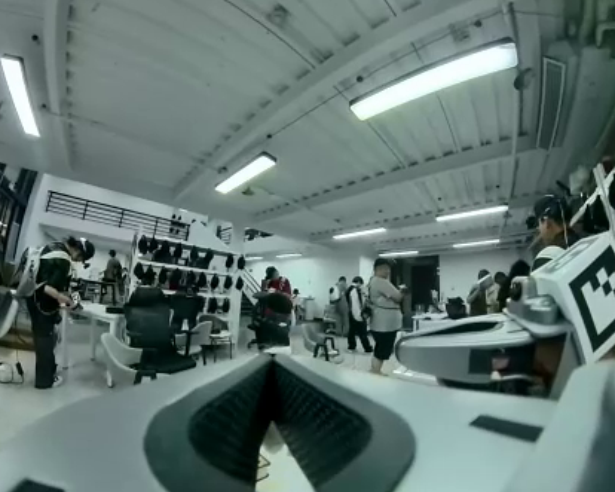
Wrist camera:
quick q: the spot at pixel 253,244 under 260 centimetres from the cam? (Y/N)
N
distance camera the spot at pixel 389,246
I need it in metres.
5.253
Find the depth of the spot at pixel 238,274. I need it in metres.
3.912
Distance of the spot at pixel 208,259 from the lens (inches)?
139.2
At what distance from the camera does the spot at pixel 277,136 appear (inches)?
92.0
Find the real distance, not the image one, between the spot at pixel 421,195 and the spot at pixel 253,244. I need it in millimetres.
3403
